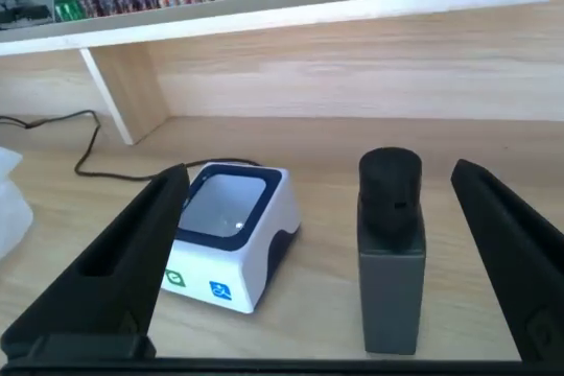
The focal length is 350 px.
Question: Suppose the pump bottle near x=391, y=261 gets towed away from the white barcode scanner. Which side of the pump bottle near x=391, y=261 is at the back, right or left?
(1) left (2) right
Answer: (1) left

Question: To close the gap between the pump bottle near x=391, y=261 and the white barcode scanner by moving only the pump bottle near x=391, y=261, which way should the arm slide it in the image, left or right?
(1) right (2) left
Answer: (2) left

